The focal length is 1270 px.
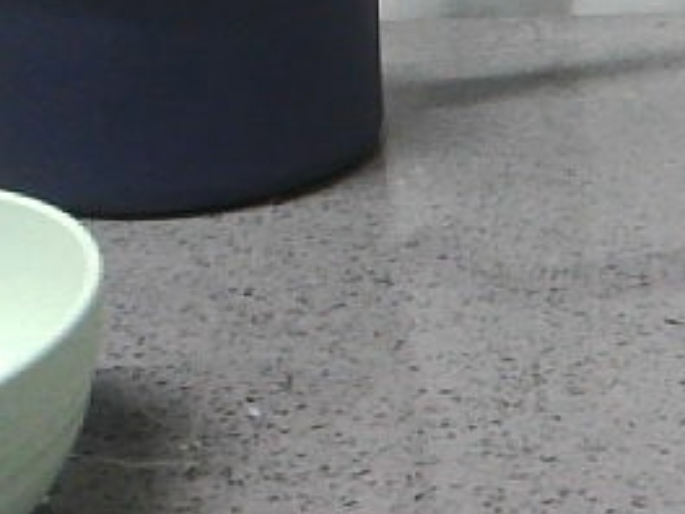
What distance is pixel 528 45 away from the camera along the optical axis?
2.015ft

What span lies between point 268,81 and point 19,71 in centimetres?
7.9

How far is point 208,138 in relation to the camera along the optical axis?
0.421m

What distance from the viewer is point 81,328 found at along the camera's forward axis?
240mm

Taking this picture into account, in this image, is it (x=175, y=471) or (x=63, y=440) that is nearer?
(x=63, y=440)

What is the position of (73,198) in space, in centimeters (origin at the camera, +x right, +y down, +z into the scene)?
(-8.9, -1.9, 43.2)

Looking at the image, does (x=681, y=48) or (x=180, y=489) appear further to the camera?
(x=681, y=48)

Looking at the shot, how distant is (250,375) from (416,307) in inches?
2.21

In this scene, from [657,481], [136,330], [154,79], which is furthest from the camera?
[154,79]

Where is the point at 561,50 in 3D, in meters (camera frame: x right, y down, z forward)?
(0.103, -0.097, 0.601)

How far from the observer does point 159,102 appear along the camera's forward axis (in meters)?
0.413

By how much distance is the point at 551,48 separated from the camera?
60.7cm

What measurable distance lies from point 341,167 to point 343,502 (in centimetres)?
20.3

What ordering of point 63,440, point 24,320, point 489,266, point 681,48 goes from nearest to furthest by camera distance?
point 63,440, point 24,320, point 489,266, point 681,48

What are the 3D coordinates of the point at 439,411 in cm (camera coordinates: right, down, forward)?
(2.3, 3.7, 30.5)

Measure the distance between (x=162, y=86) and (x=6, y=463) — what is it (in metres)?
0.207

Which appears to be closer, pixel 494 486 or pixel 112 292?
pixel 494 486

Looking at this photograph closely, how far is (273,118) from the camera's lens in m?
0.427

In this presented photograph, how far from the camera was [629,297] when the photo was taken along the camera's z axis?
356mm

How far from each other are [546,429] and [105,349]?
0.407ft

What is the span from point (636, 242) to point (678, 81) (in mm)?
179

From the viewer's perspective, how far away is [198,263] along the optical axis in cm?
39.6

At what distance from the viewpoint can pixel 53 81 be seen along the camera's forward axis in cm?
41.4
